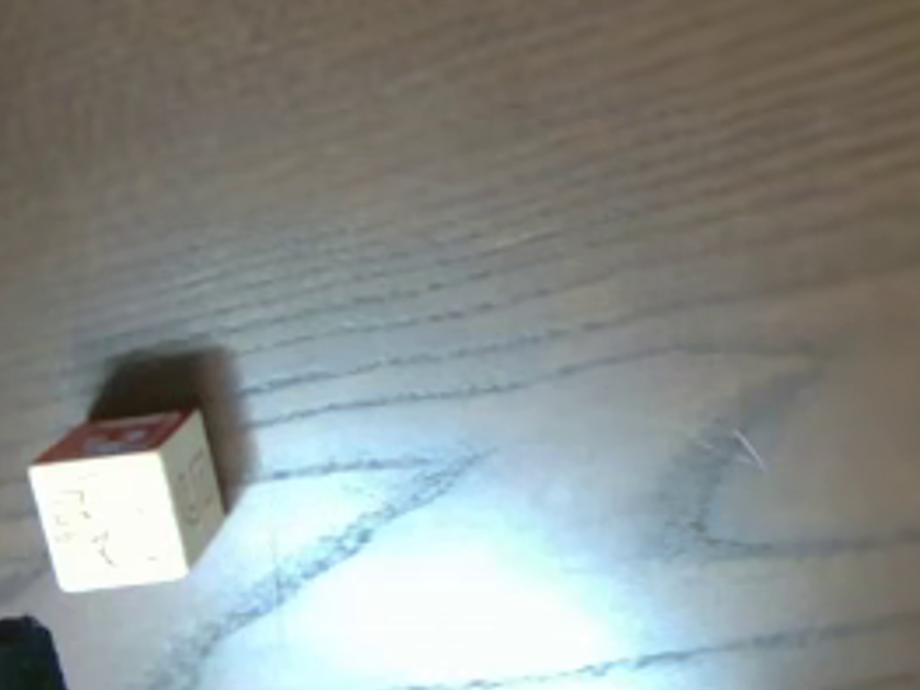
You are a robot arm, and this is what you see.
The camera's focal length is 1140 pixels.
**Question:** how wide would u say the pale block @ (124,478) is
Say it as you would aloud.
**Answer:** four centimetres

